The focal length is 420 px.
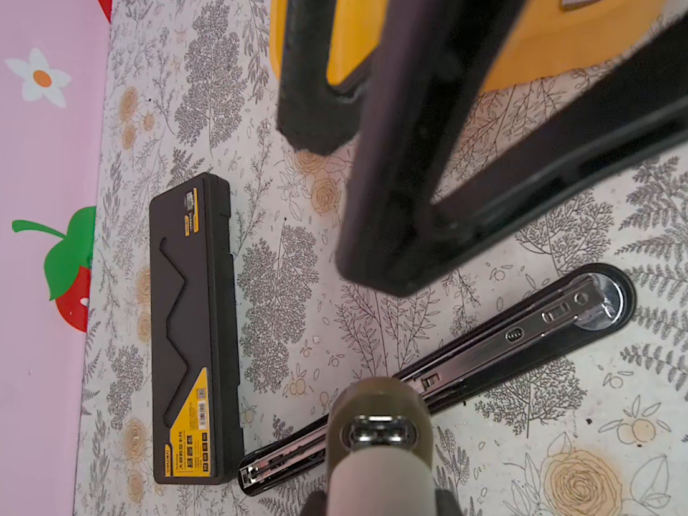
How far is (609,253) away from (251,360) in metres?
0.279

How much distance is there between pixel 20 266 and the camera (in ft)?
1.685

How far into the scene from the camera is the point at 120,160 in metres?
0.526

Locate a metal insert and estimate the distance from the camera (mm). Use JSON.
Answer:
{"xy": [379, 430], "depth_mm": 98}

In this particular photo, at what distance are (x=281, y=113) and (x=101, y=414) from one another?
49.6 centimetres

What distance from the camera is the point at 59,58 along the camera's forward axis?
1.874ft

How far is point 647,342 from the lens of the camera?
20.2 cm

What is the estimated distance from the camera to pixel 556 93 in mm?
244

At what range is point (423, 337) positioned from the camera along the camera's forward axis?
0.275m

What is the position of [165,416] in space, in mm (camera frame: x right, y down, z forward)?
(-154, 131, 380)

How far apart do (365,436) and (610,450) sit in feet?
0.597

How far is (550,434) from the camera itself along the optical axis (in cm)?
22.3

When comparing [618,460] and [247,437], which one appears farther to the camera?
[247,437]

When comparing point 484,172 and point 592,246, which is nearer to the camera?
point 484,172

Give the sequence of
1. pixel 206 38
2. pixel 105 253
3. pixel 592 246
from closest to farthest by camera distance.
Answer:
pixel 592 246
pixel 206 38
pixel 105 253

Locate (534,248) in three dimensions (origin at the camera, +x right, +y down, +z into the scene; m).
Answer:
(0.115, -0.005, 0.241)

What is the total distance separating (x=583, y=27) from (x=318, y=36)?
0.165m

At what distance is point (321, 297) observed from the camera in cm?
32.8
